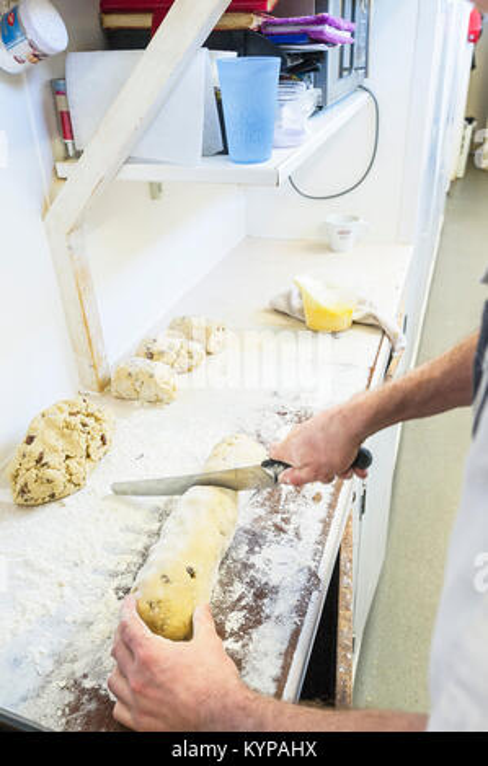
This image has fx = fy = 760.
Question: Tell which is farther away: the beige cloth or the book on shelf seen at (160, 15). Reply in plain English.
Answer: In terms of distance to the camera, between the beige cloth and the book on shelf seen at (160, 15) the larger belongs to the beige cloth.

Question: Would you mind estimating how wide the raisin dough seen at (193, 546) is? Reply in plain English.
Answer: The span of the raisin dough seen at (193, 546) from edge to edge is 8.3 centimetres.

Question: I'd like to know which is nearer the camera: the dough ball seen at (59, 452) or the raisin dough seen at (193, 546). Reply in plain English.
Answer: Between the dough ball seen at (59, 452) and the raisin dough seen at (193, 546), the one closer to the camera is the raisin dough.

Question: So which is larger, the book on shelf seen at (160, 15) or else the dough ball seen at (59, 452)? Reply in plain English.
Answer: Comparing the book on shelf seen at (160, 15) with the dough ball seen at (59, 452) by longest dimension, the larger is the book on shelf.

